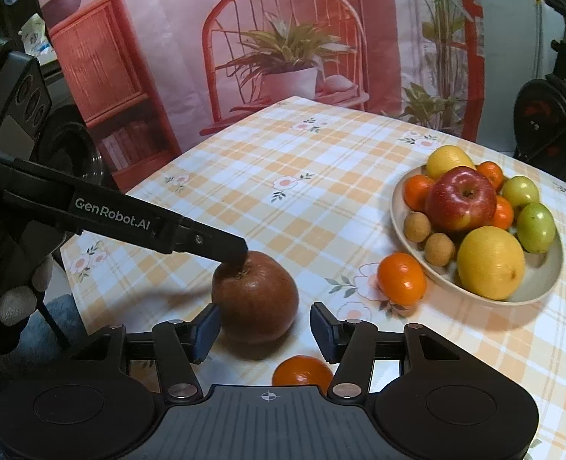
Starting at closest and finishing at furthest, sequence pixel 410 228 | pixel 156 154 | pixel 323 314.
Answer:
pixel 323 314, pixel 410 228, pixel 156 154

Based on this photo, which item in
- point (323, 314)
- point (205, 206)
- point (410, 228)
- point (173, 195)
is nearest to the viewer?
point (323, 314)

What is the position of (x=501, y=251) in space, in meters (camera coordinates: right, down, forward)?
(0.150, 0.012, 0.148)

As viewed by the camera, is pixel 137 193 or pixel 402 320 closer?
pixel 402 320

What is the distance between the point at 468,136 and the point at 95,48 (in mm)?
1188

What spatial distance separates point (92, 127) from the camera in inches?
21.46

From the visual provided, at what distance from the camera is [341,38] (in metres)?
0.574

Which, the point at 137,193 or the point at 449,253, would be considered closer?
the point at 449,253

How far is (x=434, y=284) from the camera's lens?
0.205m

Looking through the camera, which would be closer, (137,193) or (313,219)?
(313,219)

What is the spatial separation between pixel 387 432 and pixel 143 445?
47 millimetres

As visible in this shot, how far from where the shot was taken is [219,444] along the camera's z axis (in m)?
0.039

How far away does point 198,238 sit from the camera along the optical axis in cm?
14.8

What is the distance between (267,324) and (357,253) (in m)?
0.116

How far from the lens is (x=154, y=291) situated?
0.250 metres

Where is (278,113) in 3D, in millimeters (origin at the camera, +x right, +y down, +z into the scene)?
(-6, -241, 545)

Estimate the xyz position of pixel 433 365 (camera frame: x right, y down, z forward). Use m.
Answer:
(0.042, 0.036, 0.062)

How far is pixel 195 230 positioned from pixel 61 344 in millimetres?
230

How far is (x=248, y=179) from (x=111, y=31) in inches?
20.03

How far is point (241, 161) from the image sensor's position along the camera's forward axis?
0.409 m

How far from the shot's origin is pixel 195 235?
14.5 centimetres

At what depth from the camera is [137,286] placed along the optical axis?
0.258 meters

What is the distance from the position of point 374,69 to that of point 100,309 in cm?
79.9
